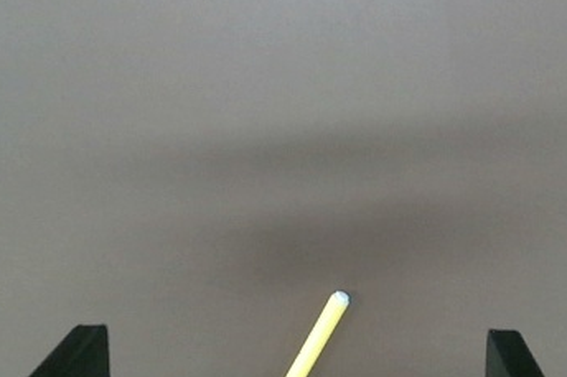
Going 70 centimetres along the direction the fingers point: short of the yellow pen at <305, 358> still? no
